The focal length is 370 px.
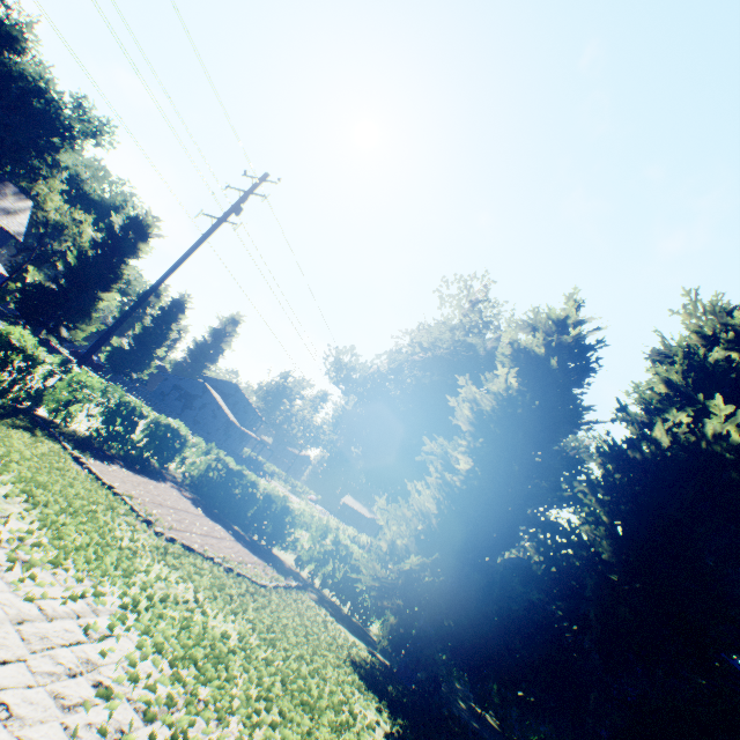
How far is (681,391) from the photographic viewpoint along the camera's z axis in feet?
33.4

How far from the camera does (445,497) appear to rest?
388 inches

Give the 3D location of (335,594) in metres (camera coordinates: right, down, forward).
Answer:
(-1.09, 7.20, 11.84)

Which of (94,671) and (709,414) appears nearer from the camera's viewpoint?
(94,671)

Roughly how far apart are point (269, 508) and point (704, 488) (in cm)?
1286

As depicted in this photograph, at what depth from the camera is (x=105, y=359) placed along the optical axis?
158 feet

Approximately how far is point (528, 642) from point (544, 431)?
196 inches

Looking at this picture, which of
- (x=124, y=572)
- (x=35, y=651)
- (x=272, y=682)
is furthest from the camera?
(x=124, y=572)

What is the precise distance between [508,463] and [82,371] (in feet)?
40.1

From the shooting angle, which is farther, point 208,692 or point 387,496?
point 387,496

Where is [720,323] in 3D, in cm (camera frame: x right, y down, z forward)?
(998, -133, 1052)

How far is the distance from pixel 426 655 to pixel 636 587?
5.03 metres

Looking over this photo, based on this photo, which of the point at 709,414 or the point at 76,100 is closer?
the point at 709,414

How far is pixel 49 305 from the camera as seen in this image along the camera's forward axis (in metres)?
31.6

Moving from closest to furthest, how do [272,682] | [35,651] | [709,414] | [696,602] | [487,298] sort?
[35,651]
[272,682]
[696,602]
[709,414]
[487,298]

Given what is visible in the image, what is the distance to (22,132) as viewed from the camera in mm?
40250

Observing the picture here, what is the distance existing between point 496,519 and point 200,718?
22.7ft

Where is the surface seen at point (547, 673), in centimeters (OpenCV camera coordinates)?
(346, 592, 721)

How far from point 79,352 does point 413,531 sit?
172 feet

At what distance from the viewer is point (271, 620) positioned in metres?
7.48

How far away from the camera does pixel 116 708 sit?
3.40 m

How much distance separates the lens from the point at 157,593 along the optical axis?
19.0 feet

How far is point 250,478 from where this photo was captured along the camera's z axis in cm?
1428
